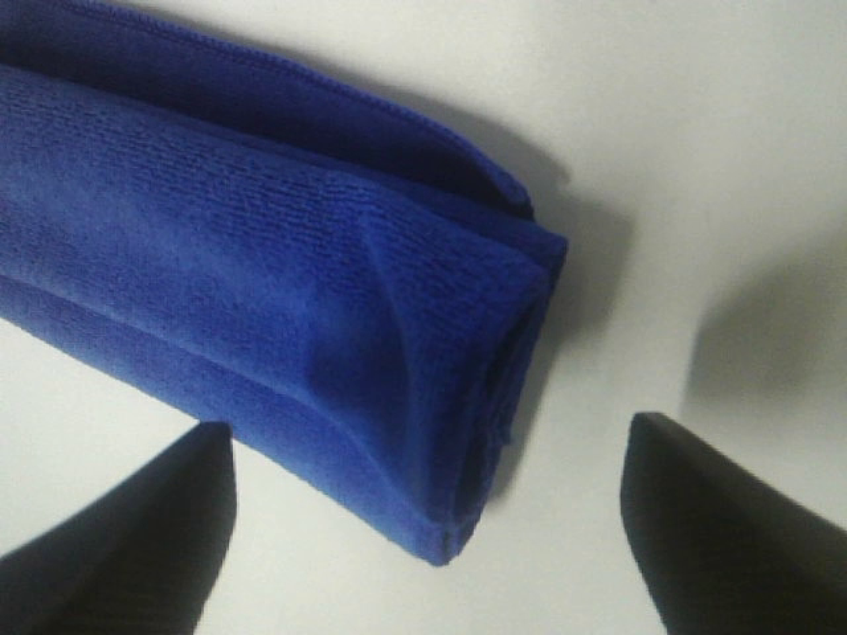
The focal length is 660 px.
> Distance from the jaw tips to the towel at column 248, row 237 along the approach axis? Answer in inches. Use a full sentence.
Along the tool axis, the towel at column 248, row 237 sits beyond the tool tip by 0.8 inches.
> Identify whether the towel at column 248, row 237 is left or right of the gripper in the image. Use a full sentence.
Compared with the jaws, the towel at column 248, row 237 is off to the left.
